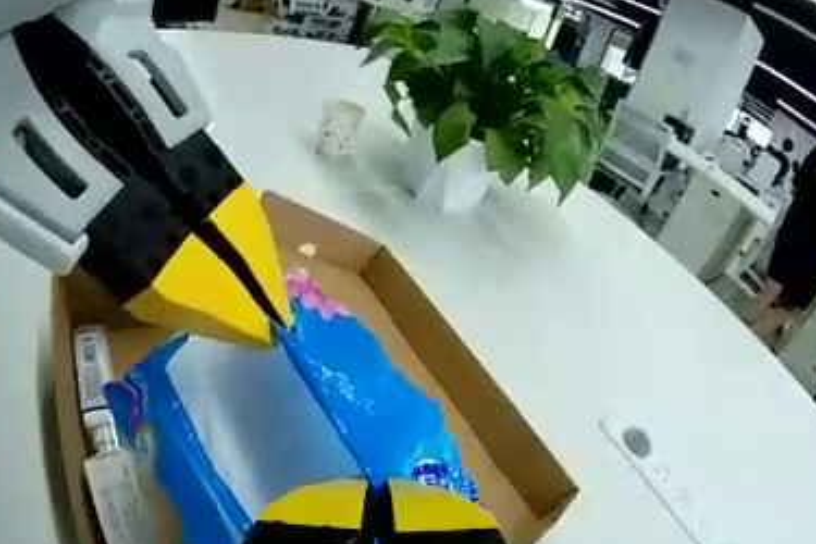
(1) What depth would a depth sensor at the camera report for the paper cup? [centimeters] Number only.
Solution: 72.1
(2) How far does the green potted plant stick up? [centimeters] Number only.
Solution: 27.2
